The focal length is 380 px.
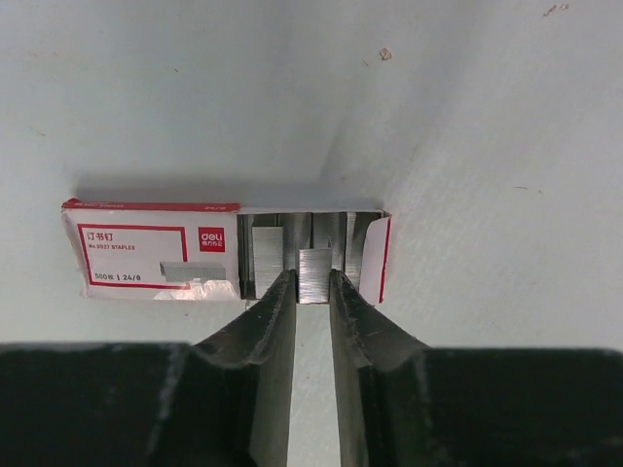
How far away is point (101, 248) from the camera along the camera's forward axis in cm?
14.9

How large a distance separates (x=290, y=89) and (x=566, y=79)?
99mm

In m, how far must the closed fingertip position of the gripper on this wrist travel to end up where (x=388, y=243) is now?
0.033

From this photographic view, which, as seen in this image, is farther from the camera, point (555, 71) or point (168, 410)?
point (555, 71)

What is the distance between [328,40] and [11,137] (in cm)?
12.5

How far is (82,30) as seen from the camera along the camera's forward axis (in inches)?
5.18

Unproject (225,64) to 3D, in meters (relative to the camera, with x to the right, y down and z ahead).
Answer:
(-0.032, -0.061, 0.135)

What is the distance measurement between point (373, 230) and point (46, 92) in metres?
0.131

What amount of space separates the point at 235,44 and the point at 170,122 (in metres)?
0.037

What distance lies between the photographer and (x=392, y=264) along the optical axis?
0.525 ft

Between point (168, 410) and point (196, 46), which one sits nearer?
point (168, 410)

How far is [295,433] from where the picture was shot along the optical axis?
0.194 metres

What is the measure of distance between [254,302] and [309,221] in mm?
43

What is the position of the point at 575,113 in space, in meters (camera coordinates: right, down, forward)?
(0.096, -0.045, 0.139)

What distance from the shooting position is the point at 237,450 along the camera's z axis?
62 mm

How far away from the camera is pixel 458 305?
0.546 feet

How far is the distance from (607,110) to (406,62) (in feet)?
0.252

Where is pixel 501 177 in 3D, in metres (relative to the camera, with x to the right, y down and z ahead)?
(0.072, -0.023, 0.147)

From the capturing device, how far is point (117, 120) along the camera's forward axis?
142 mm

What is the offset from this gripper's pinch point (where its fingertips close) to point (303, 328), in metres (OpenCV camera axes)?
(-0.005, 0.025, 0.022)

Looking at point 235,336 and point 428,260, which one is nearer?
point 235,336

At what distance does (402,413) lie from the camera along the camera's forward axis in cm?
4.6

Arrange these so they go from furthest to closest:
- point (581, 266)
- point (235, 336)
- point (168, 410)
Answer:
point (581, 266) > point (235, 336) > point (168, 410)

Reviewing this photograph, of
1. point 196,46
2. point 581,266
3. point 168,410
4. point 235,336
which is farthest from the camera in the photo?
point 581,266

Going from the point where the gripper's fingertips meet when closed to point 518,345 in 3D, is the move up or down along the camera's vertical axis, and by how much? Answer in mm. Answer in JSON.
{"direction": "down", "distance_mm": 34}

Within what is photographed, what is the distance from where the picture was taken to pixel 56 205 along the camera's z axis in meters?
0.153

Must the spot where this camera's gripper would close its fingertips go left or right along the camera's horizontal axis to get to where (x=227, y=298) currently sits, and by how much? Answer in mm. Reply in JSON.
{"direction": "left", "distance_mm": 35}
